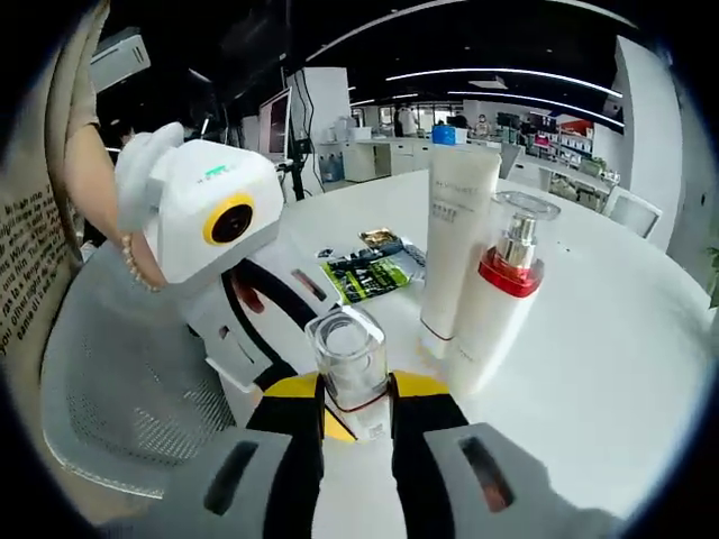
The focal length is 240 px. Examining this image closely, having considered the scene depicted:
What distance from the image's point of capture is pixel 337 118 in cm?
397.2

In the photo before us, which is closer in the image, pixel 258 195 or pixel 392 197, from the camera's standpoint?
pixel 258 195

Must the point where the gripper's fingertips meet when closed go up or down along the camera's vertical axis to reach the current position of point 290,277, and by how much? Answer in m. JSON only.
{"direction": "up", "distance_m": 0.050}

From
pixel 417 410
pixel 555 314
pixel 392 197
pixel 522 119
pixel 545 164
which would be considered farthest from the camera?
pixel 522 119

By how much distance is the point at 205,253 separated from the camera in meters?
0.09

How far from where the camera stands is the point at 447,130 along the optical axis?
2.32 meters

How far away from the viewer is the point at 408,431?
6.4 cm

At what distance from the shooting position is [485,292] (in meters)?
0.12

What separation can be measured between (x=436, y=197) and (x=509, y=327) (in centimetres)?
10.0

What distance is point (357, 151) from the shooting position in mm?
3493

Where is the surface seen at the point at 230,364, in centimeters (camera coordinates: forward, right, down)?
(10.8, -6.9, 5.2)

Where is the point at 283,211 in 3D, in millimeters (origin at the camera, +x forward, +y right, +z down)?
(643, -211, -166)

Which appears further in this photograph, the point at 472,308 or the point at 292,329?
the point at 292,329

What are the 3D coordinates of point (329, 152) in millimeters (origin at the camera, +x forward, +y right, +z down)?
(4016, -513, -2189)

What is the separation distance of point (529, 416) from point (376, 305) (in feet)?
0.70

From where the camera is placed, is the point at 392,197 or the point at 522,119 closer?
the point at 392,197

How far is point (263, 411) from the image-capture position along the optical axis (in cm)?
7.0

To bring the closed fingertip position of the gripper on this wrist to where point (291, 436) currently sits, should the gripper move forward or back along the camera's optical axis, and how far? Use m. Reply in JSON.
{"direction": "back", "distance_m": 0.070}

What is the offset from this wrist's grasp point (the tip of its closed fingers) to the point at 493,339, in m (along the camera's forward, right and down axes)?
(0.001, 0.076, -0.010)

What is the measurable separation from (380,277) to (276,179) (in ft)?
0.80

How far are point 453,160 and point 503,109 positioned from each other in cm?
584.8

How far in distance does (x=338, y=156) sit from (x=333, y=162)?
0.15 metres

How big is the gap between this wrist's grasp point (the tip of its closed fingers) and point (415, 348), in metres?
0.11

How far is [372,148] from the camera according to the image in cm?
356.7

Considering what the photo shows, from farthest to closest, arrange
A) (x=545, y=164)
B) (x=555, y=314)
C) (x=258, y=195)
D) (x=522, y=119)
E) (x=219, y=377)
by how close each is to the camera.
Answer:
(x=522, y=119), (x=545, y=164), (x=555, y=314), (x=219, y=377), (x=258, y=195)

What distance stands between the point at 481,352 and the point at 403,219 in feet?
1.32

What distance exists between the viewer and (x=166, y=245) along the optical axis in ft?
0.25
